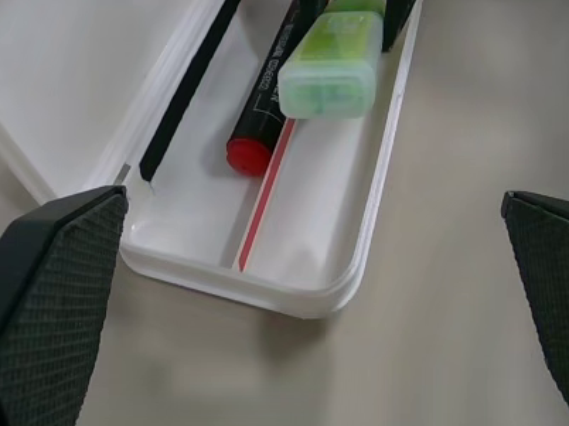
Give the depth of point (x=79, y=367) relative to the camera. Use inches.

roughly 3.2 inches

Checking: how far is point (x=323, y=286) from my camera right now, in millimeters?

roughly 180 millimeters

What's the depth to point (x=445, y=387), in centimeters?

roughly 16.6 centimeters

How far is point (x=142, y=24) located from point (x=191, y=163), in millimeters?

roughly 54 millimeters

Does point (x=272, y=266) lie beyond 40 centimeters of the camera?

no

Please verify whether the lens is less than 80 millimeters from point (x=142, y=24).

no

